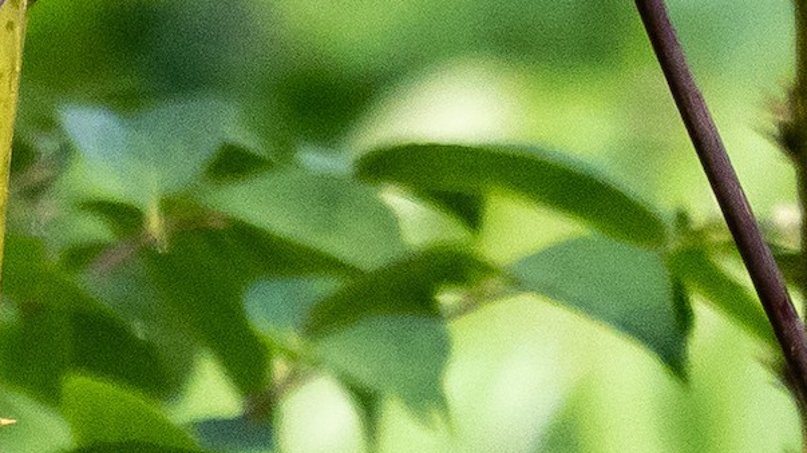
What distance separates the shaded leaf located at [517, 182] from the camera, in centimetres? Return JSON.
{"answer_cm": 63.1}

